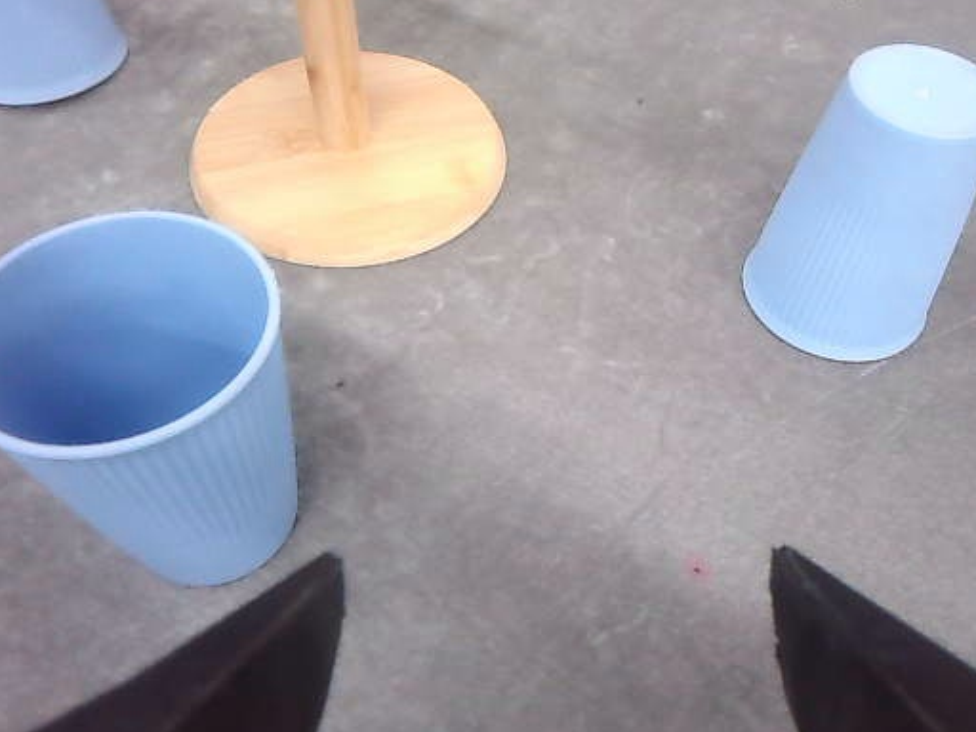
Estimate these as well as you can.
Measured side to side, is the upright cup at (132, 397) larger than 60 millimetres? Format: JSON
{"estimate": true}
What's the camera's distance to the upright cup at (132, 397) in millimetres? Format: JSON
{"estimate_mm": 288}
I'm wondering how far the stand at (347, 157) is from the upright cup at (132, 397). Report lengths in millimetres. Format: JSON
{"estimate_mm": 172}
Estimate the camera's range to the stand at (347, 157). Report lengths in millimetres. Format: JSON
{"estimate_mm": 412}
